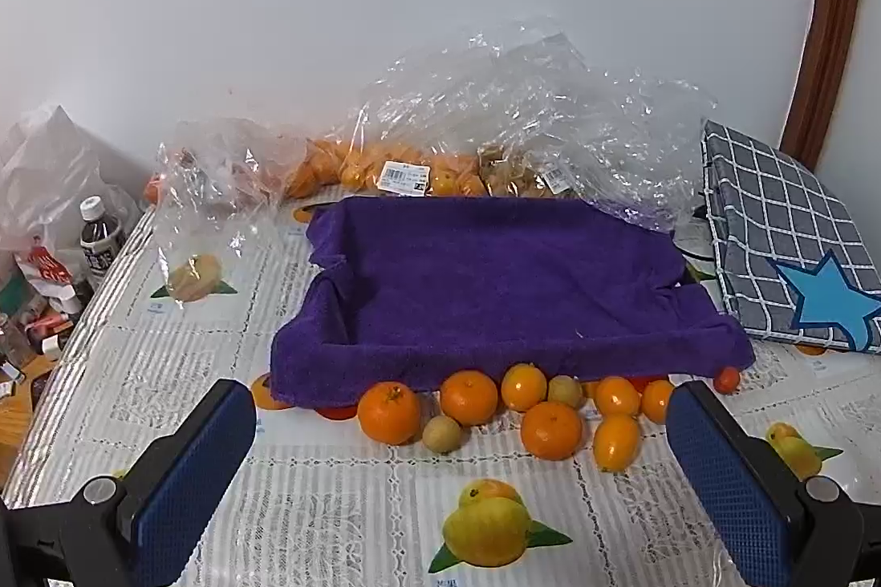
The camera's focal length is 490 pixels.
Let's figure out how wide the orange is. Answer: About 4.4 cm.
The bags at (535,104) from the orange at (391,413), distance? Answer: About 40.7 cm.
For the log: distance between the purple towel at (503,297) and the tablecloth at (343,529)? Answer: About 24.5 cm.
